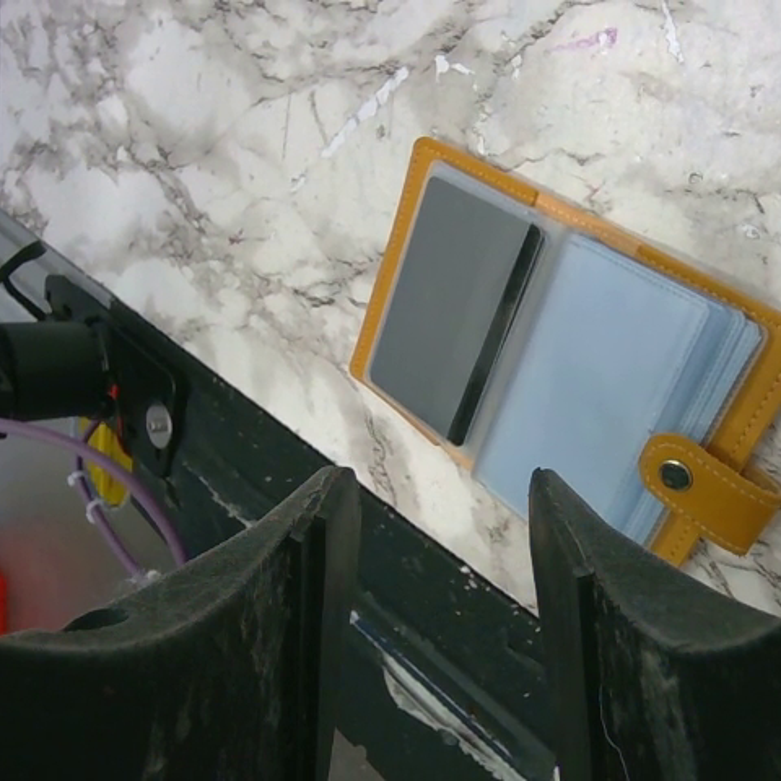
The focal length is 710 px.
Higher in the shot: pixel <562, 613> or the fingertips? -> The fingertips
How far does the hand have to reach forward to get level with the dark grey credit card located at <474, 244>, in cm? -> 11.6cm
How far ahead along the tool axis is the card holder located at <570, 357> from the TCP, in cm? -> 7.0cm
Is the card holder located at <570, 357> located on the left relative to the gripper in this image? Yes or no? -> No
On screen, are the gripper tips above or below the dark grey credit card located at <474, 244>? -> Below
